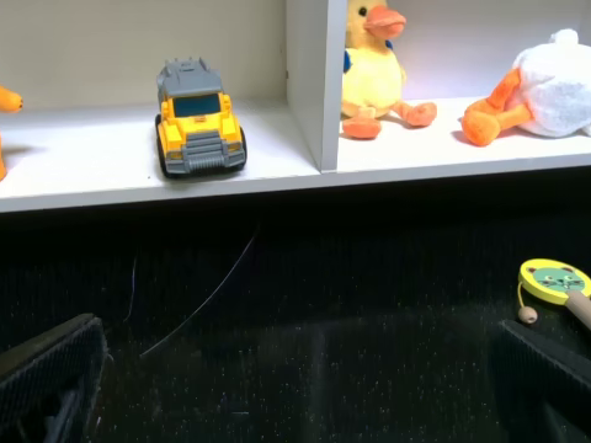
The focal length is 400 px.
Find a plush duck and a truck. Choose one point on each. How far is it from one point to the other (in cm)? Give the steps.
Plush duck: at (570, 84), depth: about 30.6 cm
Truck: at (201, 142), depth: about 26.8 cm
Difference across the image: about 28.4 cm
Depth difference = 30.6 - 26.8 = 3.8 cm
Distance = sqrt(difference across the image^2 + depth difference^2) = sqrt(28.4^2 + 3.8^2) = 28.7 cm
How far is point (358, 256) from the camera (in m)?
0.360
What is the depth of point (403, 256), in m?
0.358
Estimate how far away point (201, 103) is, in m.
0.274
